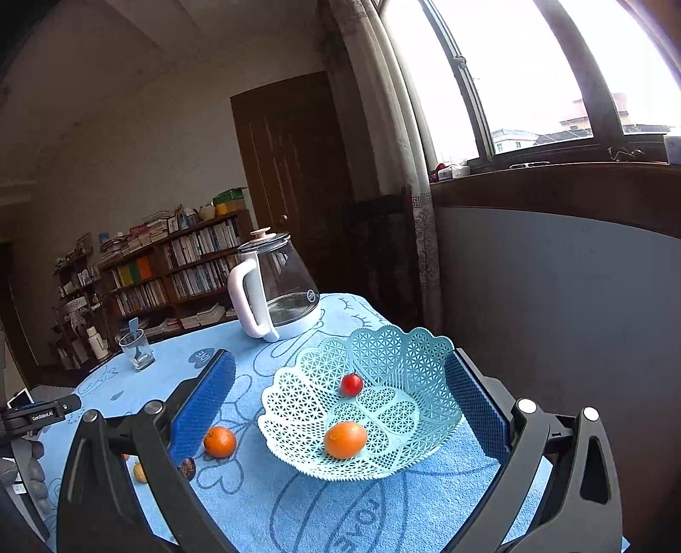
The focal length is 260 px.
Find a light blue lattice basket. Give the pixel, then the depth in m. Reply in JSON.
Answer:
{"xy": [396, 353], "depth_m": 0.315}

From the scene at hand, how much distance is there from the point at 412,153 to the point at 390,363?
995 mm

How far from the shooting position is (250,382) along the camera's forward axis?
358 mm

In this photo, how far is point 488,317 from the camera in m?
0.843

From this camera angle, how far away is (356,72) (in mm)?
1052

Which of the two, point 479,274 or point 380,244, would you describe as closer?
point 479,274

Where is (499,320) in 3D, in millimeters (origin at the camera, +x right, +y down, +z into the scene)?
(556, 143, 766)

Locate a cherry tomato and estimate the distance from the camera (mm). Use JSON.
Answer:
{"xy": [351, 384], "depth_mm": 289}

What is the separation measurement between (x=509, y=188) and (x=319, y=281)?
1.692 m

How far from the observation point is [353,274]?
6.947ft

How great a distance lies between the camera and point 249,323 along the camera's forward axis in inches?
16.42

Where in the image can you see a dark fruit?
(187,466)

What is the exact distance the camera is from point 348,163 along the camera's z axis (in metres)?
1.707

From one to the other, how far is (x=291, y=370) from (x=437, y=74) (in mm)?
1280

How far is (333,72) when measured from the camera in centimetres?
144.9

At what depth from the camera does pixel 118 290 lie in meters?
1.827

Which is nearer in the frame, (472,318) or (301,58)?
(472,318)

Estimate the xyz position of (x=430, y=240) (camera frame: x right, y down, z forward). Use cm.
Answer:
(41.8, -17.1, 111.9)

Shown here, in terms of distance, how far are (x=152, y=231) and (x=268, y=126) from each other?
4.105 ft

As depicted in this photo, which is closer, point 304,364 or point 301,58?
point 304,364
